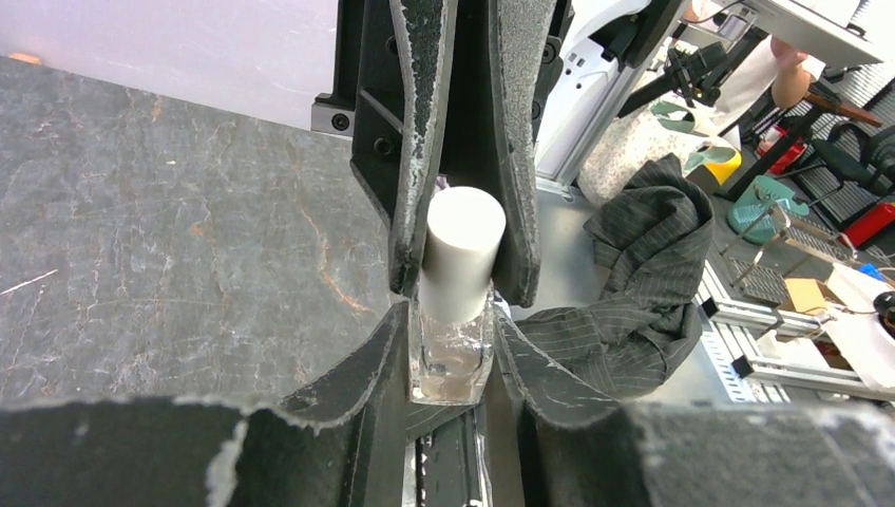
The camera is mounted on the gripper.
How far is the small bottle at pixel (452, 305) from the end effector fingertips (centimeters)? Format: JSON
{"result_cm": 5.1}
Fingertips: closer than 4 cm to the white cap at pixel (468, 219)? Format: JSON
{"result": false}
